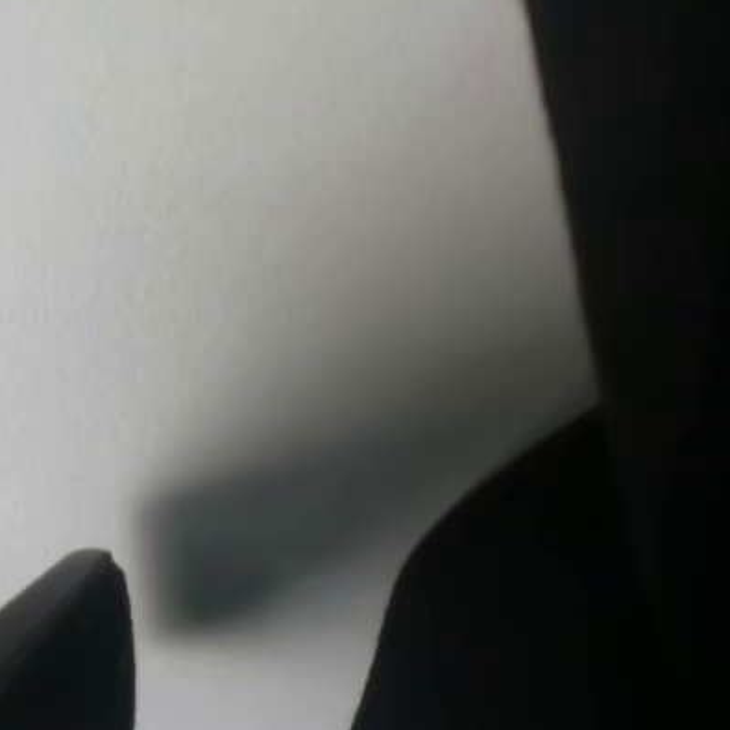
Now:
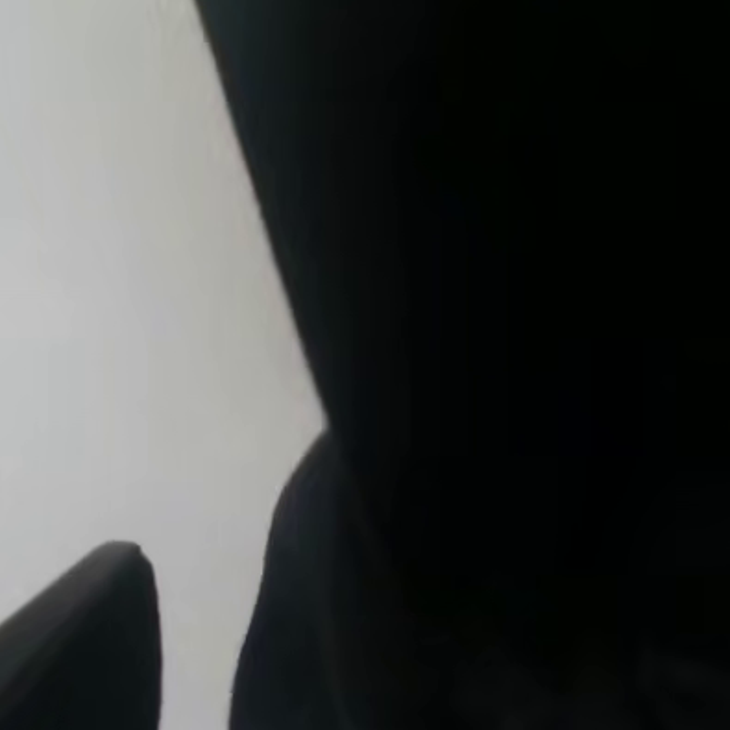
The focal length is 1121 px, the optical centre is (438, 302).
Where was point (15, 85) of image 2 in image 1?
[124, 18]
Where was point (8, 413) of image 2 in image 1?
[74, 436]
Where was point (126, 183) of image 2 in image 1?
[255, 163]
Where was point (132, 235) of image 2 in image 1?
[254, 231]
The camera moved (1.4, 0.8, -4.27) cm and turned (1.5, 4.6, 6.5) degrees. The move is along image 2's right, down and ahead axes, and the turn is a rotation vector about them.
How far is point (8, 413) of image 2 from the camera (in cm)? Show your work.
In image 1: (74, 436)
Lens distortion: small
Corrected for the turn = (74, 436) rotated by (-1.5, -4.6, -6.5) degrees = (-10, 517)
Parallax in y = 517 − 413 = 104 px
Pixels from centre = 517 − 302 = 215 px
Depth = (focal length × move down − pixels from centre × move ahead) ÷ parallax = (1121 × 0.8 − 215 × (-4.27)) ÷ 104 = (896.8 − (-918.05)) ÷ 104 = 1814.85 ÷ 104 = 17.5 cm
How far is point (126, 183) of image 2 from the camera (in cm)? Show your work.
In image 1: (255, 163)
Lens distortion: small
Corrected for the turn = (255, 163) rotated by (-1.5, -4.6, -6.5) degrees = (149, 218)
Parallax in y = 218 − 183 = 35 px
Pixels from centre = 218 − 302 = -84 px
Depth = (focal length × move down − pixels from centre × move ahead) ÷ parallax = (1121 × 0.8 − (-84) × (-4.27)) ÷ 35 = (896.8 − 358.68) ÷ 35 = 538.12 ÷ 35 = 15.4 cm
